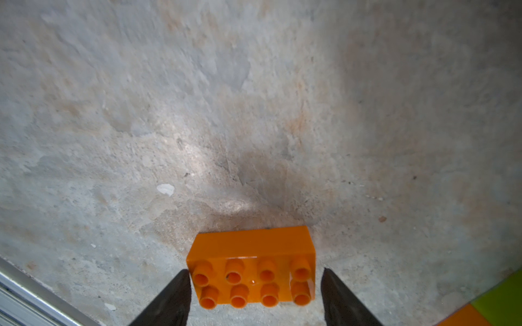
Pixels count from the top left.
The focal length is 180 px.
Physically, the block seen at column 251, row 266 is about 6.2cm in length.
